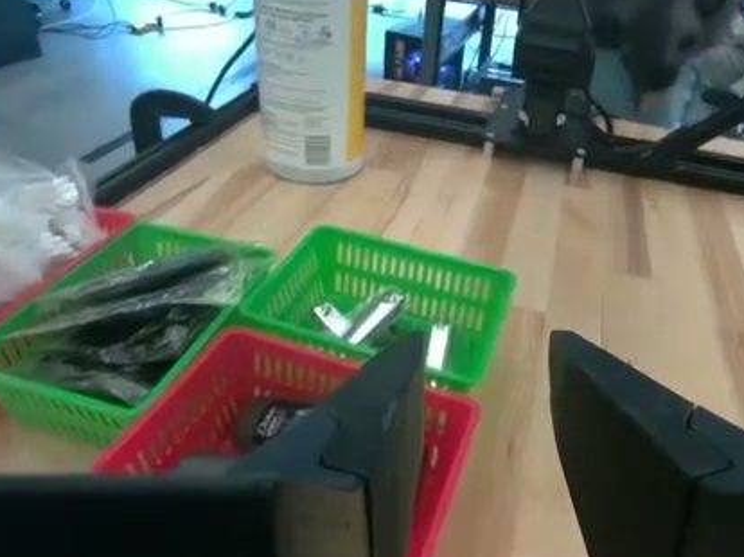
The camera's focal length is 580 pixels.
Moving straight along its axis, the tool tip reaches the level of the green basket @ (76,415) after 15.4 cm.
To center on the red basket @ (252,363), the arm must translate left.
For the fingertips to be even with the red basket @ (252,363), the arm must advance 19.6 cm.
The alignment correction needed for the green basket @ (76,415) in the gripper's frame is 20.0 cm to the left and 12.7 cm down.
